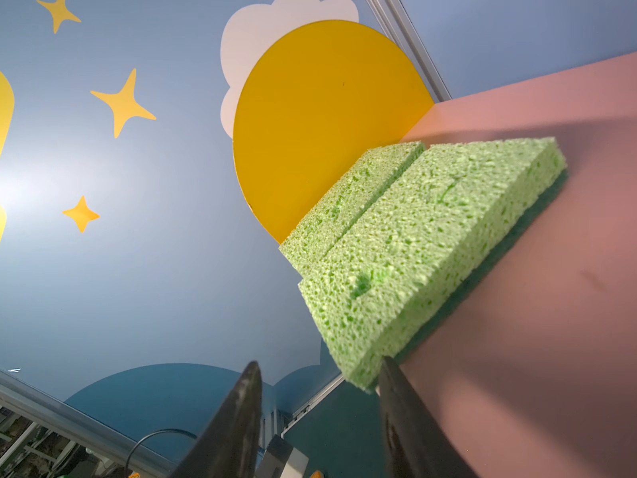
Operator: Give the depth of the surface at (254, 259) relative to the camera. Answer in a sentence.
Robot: The surface at (254, 259) has a depth from the camera of 58.9 cm.
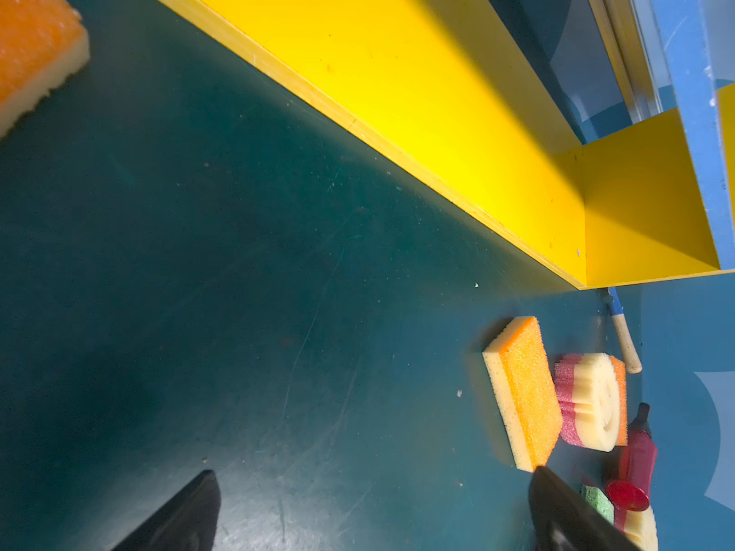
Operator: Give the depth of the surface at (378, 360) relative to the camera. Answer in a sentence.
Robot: The surface at (378, 360) has a depth from the camera of 18.5 cm.
